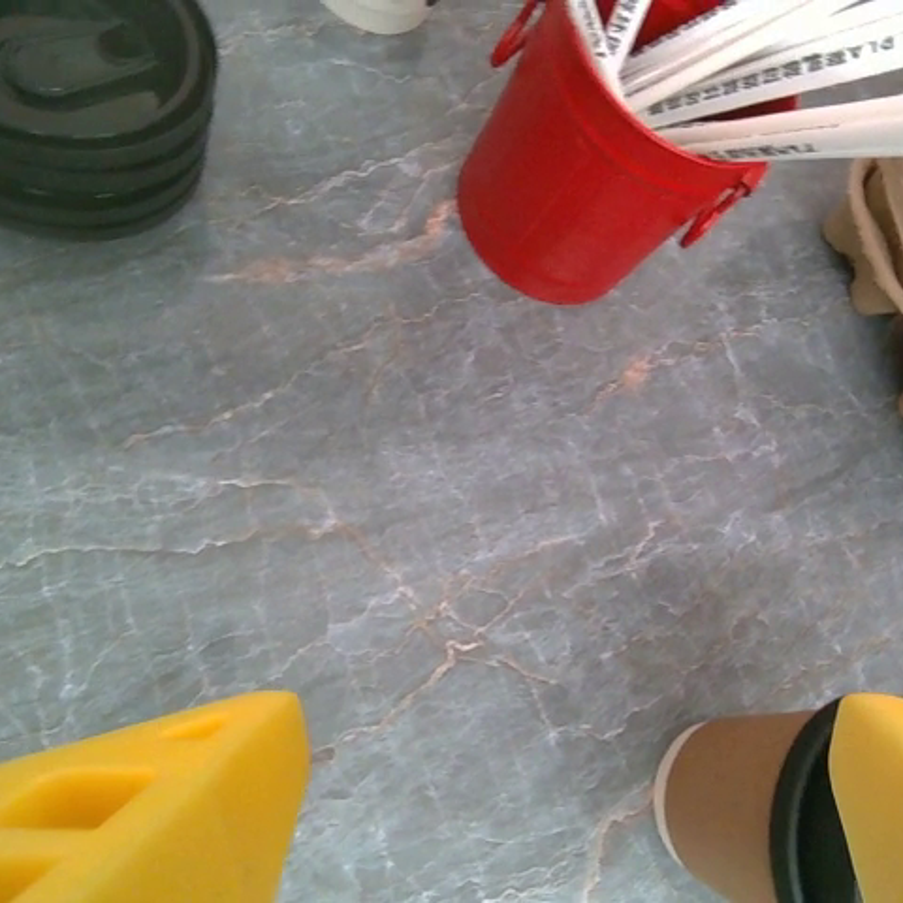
Input: If you faced the camera, which of your ears, left or right, would be farther from the lid located at (807, 847)?
Output: right
Input: Is a small rightward camera yaw a good way to centre the lid located at (807, 847)?
Output: yes
